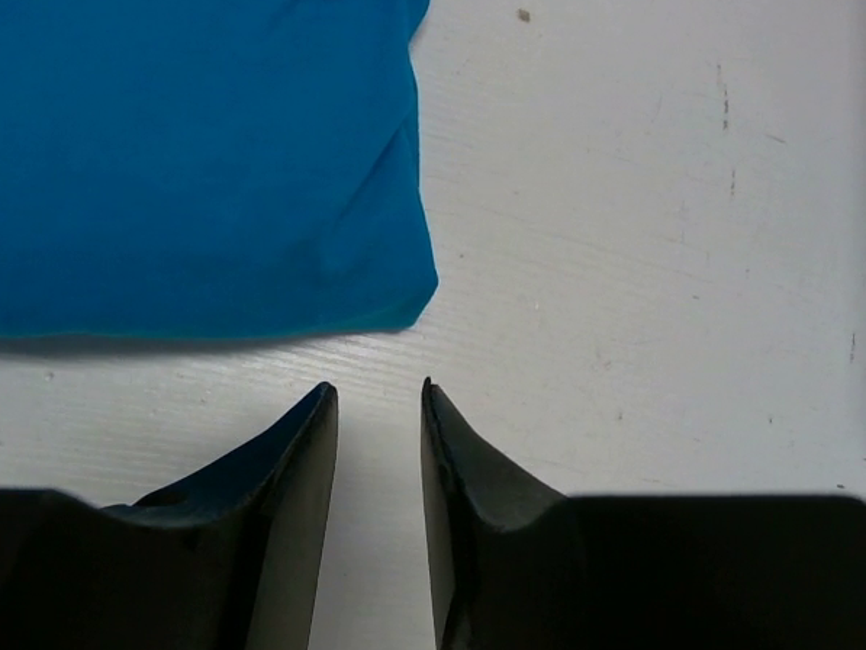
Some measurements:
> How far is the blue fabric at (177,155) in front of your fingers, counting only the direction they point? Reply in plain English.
Only counting the approach direction, the blue fabric is forward of the fingertip plane by 2.3 in.
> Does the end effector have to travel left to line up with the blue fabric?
yes
